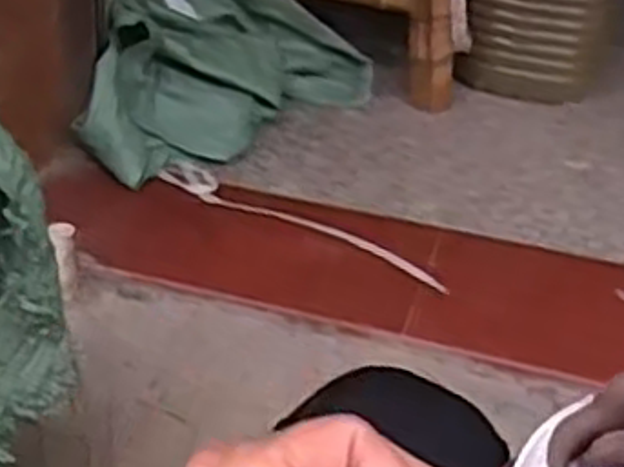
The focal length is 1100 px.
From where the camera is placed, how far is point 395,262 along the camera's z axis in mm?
1155

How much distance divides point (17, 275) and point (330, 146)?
0.735 meters

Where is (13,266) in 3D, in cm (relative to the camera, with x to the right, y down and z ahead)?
(-19.1, 2.1, 69.2)

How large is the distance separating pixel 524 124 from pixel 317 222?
16.45 inches

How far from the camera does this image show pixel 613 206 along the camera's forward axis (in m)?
1.289

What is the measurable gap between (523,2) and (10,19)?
67.5 cm

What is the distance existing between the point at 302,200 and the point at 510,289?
25.6cm

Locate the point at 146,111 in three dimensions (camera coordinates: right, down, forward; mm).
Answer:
(-201, -148, 1313)

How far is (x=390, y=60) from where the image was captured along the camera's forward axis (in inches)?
61.86

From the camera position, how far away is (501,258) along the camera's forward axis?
3.898 feet

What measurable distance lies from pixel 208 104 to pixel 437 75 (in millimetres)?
309

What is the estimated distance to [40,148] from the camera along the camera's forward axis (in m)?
1.281

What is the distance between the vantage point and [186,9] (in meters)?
1.410

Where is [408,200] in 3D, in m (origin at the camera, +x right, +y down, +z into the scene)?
(0.111, -0.039, 1.283)

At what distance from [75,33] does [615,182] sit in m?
0.665

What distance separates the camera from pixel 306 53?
148.7cm

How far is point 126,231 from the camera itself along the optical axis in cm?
125.7

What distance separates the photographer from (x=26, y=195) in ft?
2.257
